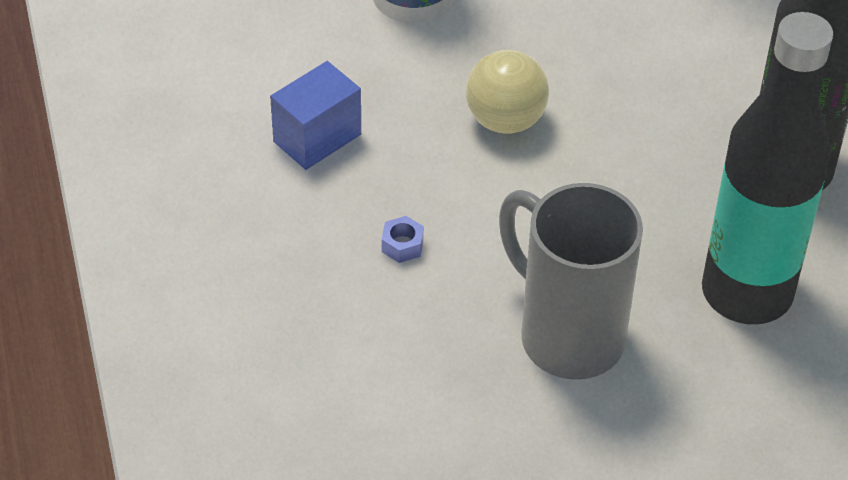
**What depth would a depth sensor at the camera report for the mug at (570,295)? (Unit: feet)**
4

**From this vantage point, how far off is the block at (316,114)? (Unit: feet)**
4

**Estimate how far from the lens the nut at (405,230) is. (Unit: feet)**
4

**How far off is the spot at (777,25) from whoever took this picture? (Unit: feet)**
4

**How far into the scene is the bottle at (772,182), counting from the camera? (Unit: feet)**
4

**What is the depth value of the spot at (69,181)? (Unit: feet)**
4

